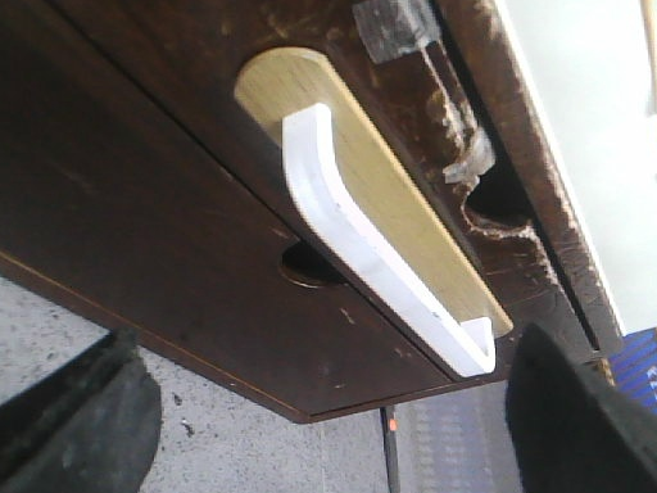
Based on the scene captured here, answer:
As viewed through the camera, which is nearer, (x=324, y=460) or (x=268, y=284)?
(x=268, y=284)

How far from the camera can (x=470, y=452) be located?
70.6 centimetres

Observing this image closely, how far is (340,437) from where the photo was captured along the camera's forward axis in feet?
1.48

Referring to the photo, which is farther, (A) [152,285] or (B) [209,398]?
(B) [209,398]

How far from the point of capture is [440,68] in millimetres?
173

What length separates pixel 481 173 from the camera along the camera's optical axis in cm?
21.0

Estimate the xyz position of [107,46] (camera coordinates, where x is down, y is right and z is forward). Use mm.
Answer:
(-52, -57, 164)

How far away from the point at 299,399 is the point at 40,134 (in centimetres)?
23.7

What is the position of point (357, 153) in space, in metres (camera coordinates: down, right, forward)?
(-0.028, 0.009, 0.192)

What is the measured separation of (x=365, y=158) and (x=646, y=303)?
0.603 ft

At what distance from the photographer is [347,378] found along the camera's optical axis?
353 mm

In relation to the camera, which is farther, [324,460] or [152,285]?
[324,460]

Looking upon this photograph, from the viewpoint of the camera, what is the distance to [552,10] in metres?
0.17

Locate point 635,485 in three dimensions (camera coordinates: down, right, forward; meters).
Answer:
(0.029, 0.038, 0.078)

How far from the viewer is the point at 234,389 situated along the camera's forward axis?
0.35m

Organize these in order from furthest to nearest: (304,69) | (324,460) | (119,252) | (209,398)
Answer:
(324,460) > (209,398) > (119,252) > (304,69)

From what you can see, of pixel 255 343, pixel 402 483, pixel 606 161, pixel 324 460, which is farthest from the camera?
pixel 402 483

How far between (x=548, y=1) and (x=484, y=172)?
0.201 ft

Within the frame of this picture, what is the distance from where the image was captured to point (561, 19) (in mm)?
168

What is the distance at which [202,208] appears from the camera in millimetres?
220

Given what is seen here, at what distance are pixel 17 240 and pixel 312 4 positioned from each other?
14.6 centimetres

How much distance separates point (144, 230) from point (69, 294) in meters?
0.06

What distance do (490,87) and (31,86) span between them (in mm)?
128
